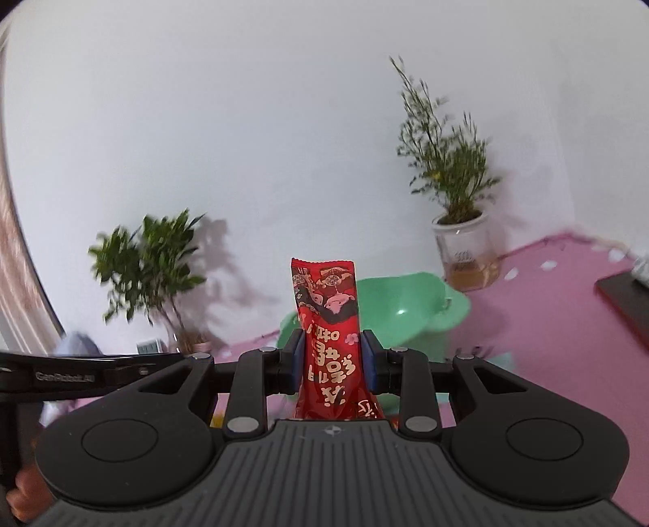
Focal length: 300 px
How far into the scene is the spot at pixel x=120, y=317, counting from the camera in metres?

about 0.653 meters

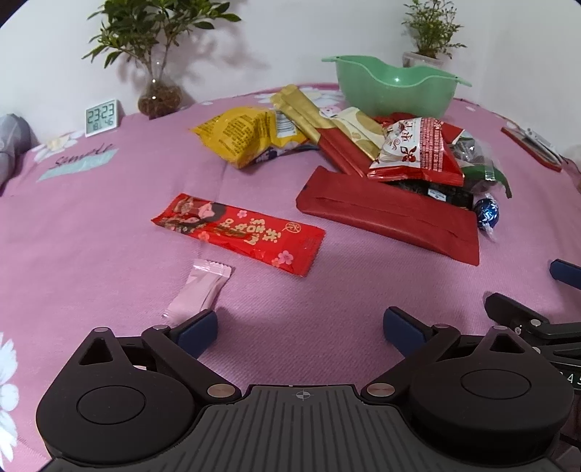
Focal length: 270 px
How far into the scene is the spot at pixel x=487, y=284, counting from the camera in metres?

about 0.165 meters

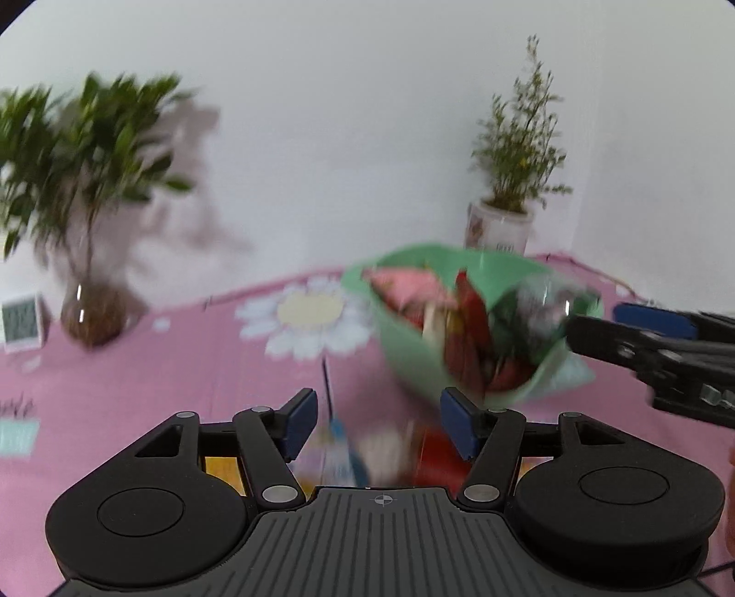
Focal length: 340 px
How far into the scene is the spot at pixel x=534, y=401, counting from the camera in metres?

about 0.300 meters

